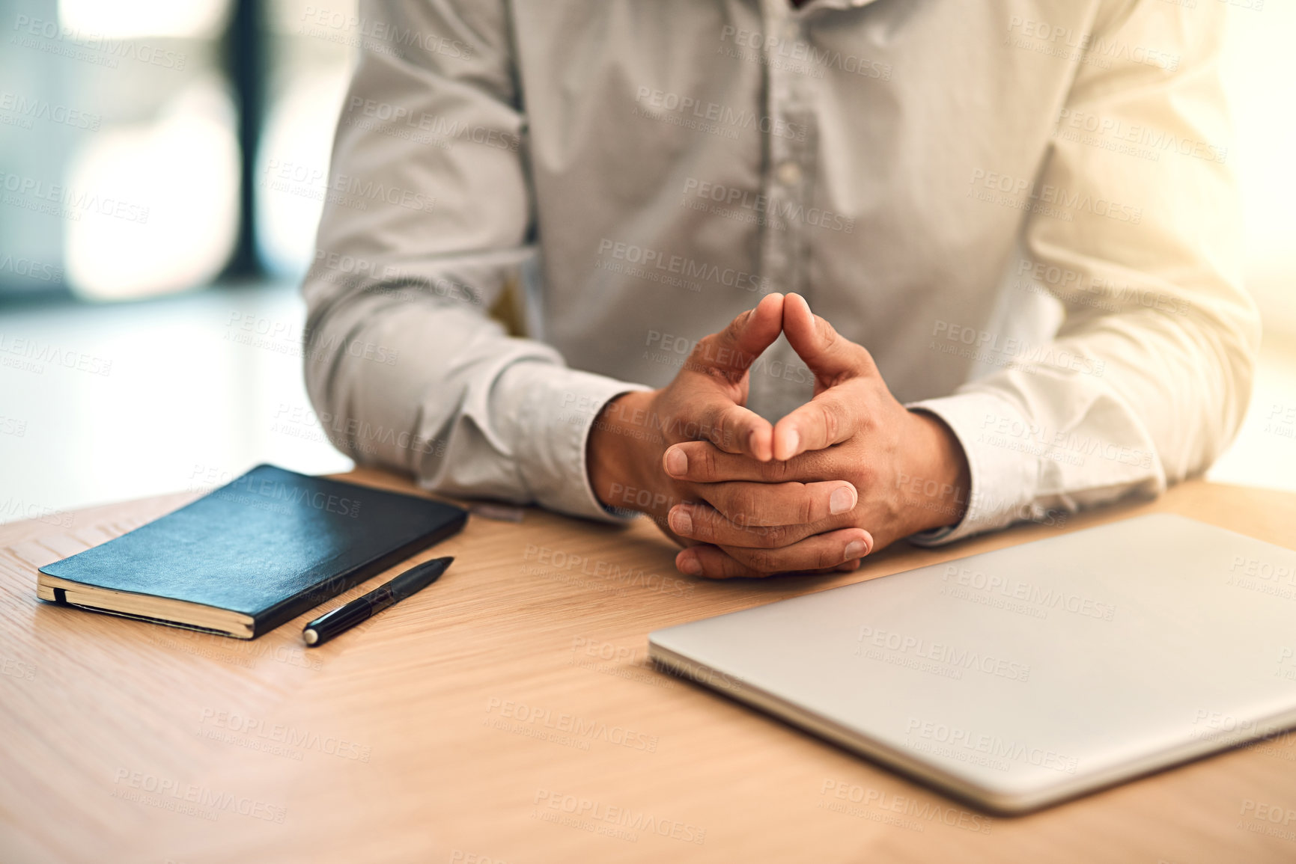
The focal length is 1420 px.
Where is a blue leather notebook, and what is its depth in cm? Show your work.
Position in the image: (250, 555)
Endpoints: (40, 593), (464, 512)
Apparent size = √((464 - 40)² + (593 - 512)²) = 432 px
True size ≈ 21.9 cm
Depth = focal length × true size / apparent size = 1420 × 21.9 / 432 = 72.0 cm
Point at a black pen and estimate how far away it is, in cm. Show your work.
Position in the image: (373, 601)
Endpoints: (305, 639), (452, 559)
Apparent size = √((452 - 305)² + (639 - 559)²) = 167 px
True size ≈ 8.2 cm
Depth = focal length × true size / apparent size = 1420 × 8.2 / 167 = 69.7 cm
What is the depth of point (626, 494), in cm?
82.2
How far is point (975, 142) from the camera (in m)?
1.014
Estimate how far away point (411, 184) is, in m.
1.025
